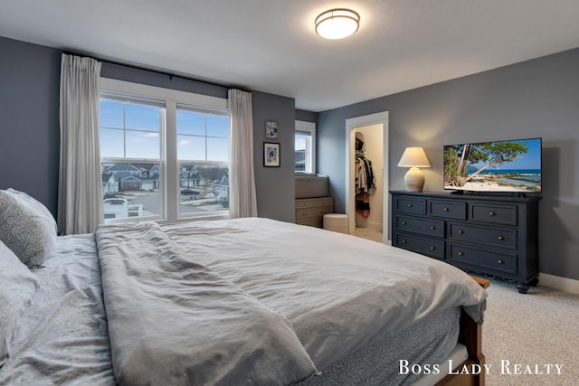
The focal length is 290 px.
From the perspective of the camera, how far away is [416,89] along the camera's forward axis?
4.12 m

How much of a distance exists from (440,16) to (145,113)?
316 cm

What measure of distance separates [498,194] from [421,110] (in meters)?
1.55

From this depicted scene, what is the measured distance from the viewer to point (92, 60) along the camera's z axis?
2967 millimetres

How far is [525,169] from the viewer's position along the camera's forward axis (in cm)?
304

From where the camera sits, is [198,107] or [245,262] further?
[198,107]

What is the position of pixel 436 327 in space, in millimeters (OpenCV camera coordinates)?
(618, 566, 1223)

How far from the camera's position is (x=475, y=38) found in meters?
2.61

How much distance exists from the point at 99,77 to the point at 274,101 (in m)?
2.25

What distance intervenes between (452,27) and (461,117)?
1.58m

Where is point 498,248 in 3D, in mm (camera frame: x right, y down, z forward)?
(2159, 569, 3000)

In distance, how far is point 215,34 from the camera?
8.43 ft

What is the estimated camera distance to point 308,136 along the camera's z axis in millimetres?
5727

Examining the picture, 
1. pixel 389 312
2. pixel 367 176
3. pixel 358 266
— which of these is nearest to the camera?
pixel 389 312

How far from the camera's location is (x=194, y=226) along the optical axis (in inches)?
91.0

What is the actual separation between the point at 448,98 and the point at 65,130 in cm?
442

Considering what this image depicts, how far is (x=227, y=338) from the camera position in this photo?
726 mm

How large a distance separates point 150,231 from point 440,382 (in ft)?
5.80

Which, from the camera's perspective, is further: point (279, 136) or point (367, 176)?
point (367, 176)

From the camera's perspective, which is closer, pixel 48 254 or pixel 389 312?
pixel 389 312

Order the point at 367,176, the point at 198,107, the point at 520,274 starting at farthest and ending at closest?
1. the point at 367,176
2. the point at 198,107
3. the point at 520,274

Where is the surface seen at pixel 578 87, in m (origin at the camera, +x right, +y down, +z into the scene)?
(2.81, -1.03, 2.83)

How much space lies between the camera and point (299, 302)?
3.16 ft
